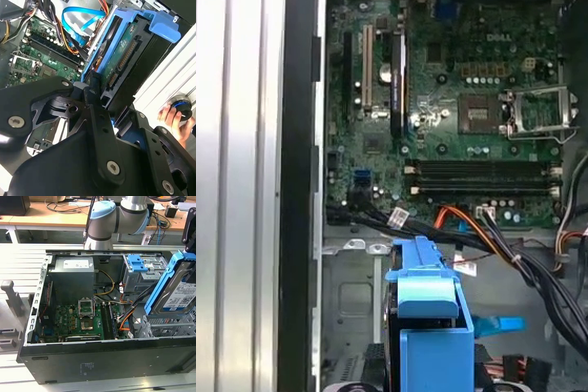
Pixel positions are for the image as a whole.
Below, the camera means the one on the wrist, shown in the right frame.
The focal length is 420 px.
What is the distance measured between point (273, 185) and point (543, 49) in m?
0.322

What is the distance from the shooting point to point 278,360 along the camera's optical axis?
26.4cm

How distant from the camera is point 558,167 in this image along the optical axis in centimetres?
42.2

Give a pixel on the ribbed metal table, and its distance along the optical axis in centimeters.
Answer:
[199,156], 45.4 centimeters

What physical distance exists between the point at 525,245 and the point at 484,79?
17.7 cm

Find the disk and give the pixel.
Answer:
(431, 342)

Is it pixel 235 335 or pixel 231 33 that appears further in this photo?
pixel 231 33

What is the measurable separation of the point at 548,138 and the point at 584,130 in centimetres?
3.5

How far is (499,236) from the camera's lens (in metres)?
0.375

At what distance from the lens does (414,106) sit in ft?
1.434

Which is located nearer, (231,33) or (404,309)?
(404,309)

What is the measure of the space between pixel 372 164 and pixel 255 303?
19.3cm

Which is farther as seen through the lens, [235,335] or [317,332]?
[235,335]

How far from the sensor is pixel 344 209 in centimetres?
39.1

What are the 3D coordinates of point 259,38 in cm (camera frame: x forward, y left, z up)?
(46.5, 14.7, 17.5)

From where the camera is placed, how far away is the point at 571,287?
1.238ft

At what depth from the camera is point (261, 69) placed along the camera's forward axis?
0.461 m

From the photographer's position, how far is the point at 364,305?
43.2cm

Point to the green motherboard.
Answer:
(462, 105)

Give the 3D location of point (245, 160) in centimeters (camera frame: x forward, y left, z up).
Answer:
(45.3, 15.8, 3.9)
